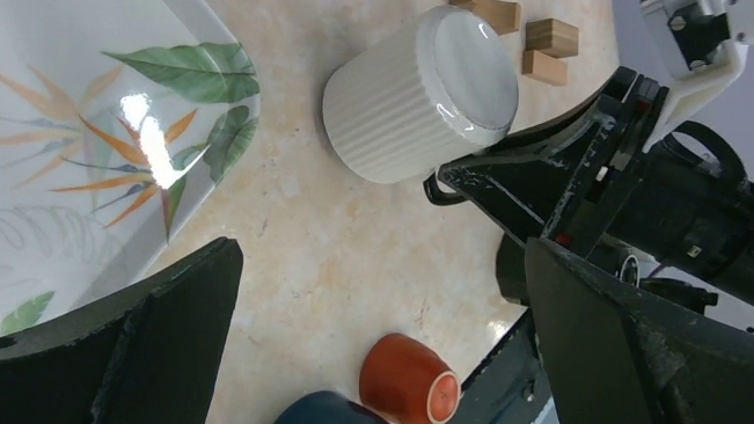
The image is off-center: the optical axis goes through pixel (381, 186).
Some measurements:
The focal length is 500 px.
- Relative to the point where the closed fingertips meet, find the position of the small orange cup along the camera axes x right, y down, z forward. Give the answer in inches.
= (0.8, 4.7, 8.0)
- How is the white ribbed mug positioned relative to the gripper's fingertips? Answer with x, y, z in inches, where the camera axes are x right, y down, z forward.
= (0.9, -2.7, 5.1)
